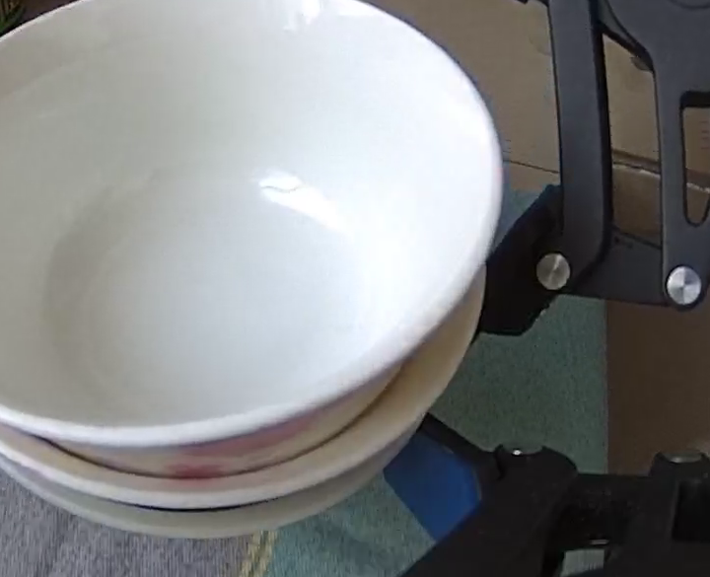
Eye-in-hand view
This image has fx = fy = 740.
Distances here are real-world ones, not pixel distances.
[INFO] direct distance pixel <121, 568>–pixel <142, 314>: 107 mm
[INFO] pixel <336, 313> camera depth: 143 mm
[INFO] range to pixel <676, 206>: 133 mm
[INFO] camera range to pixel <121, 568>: 205 mm
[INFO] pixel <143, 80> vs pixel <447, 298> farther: pixel <143, 80>
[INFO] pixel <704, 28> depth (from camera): 127 mm
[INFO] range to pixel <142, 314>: 140 mm
